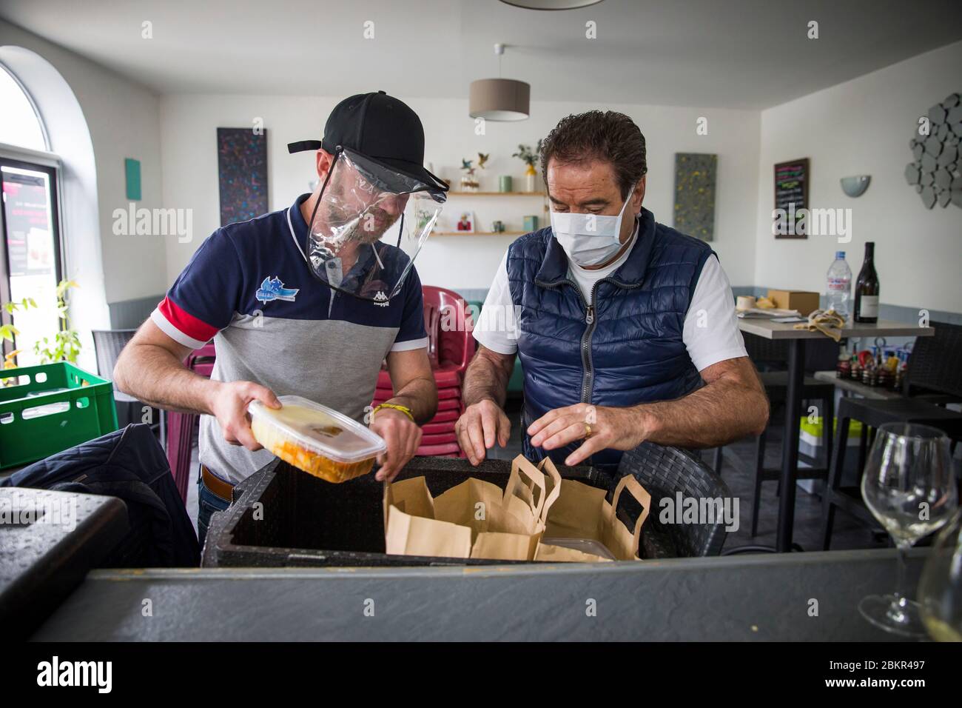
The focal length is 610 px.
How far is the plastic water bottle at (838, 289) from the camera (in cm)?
309.6
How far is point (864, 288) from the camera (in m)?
2.93
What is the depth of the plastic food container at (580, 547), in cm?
97.4
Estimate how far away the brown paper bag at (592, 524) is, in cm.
103.8
